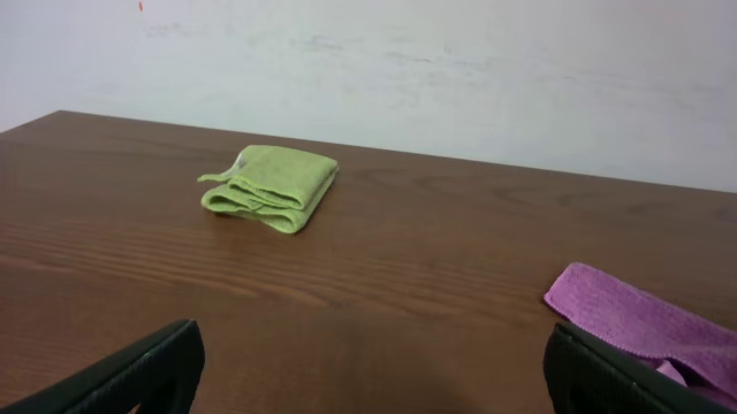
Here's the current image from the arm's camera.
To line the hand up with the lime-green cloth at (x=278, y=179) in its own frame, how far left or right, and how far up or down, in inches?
You'd move 4.2 in left and 3.4 in down.

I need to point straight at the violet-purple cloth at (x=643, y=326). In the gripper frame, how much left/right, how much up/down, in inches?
It's 9.8 in right and 6.8 in down.

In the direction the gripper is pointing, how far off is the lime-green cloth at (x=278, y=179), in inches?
Around 12.7 in forward.

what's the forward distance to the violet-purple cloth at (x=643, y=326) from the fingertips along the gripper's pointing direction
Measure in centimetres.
Roughly 18.6 cm.

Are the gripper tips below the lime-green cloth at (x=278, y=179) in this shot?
Yes.

